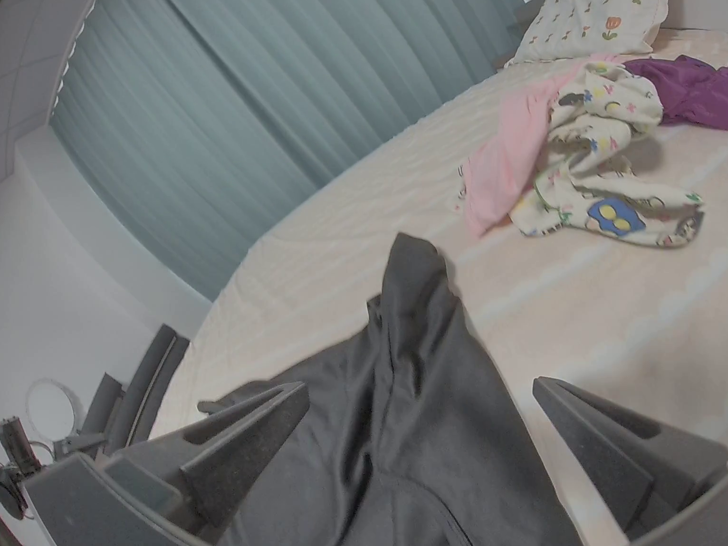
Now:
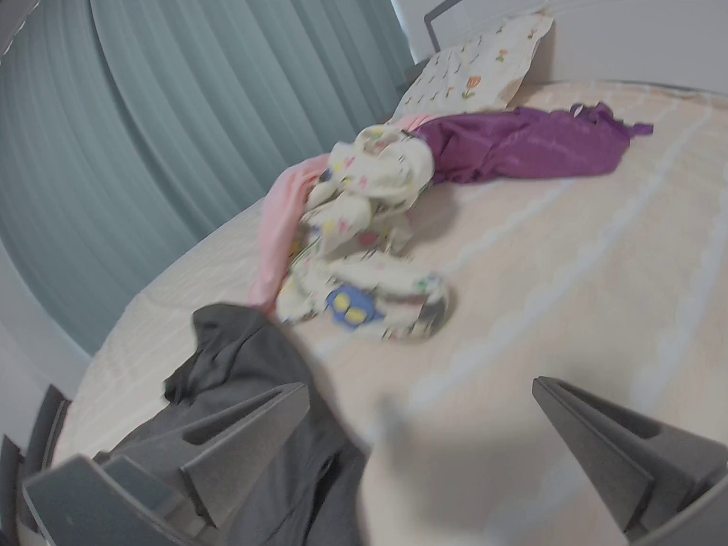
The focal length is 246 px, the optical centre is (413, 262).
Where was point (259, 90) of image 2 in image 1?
[368, 41]
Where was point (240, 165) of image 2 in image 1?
[356, 115]
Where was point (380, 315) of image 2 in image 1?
[642, 225]
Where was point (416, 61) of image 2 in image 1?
[526, 0]
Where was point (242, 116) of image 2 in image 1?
[354, 67]
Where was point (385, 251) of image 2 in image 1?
[628, 172]
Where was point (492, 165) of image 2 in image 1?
[680, 110]
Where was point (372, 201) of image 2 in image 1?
[630, 125]
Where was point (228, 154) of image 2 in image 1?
[343, 105]
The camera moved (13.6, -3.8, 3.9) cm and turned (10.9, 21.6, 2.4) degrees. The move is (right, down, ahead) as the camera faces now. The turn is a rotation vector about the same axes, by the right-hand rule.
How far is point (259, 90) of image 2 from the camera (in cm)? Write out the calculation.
Match in image 1: (368, 41)
Lens distortion: too large to triangulate
Depth ~ 98.9 cm
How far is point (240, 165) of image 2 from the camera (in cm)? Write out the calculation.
Match in image 1: (356, 115)
Lens distortion: too large to triangulate
Depth ~ 111.8 cm
